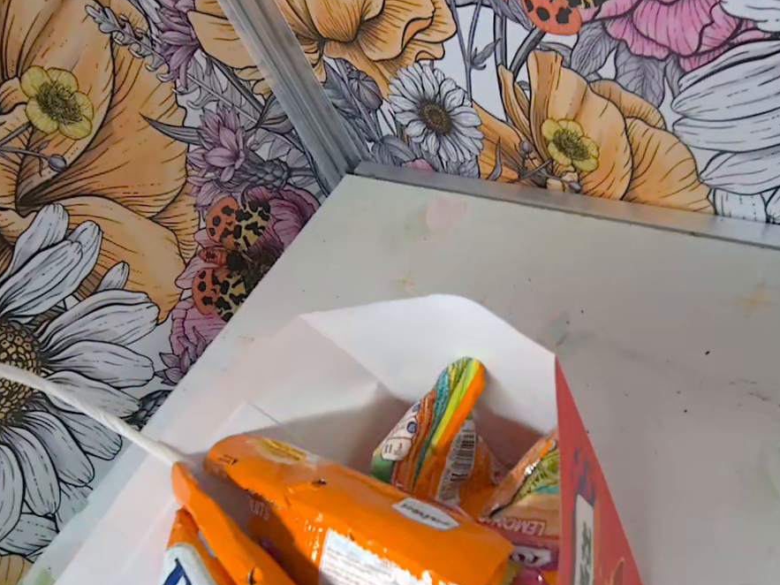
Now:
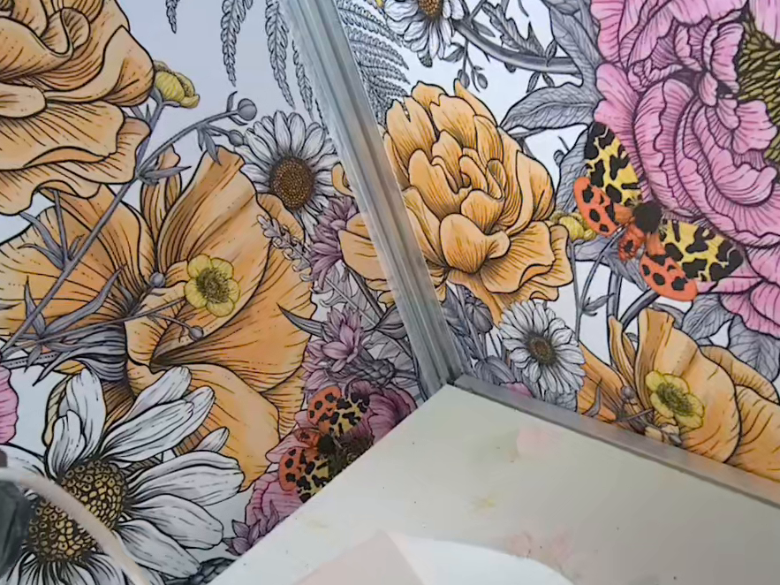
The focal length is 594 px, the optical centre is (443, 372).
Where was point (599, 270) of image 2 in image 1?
[482, 14]
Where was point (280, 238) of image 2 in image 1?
[121, 31]
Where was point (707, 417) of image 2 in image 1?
[602, 157]
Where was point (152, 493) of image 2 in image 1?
[66, 343]
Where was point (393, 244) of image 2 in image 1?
[254, 19]
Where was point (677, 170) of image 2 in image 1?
out of view
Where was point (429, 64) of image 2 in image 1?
out of view
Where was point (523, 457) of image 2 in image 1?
[434, 232]
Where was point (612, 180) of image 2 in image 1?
out of view
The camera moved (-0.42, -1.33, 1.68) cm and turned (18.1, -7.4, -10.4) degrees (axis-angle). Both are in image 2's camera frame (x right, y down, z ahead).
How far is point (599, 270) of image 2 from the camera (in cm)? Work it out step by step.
In image 1: (482, 14)
Lens distortion: small, but non-square pixels can throw off triangulation
Depth ≈ 55.8 cm
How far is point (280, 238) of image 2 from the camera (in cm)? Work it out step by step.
In image 1: (121, 31)
Lens distortion: small, but non-square pixels can throw off triangulation
Depth ≈ 68.4 cm
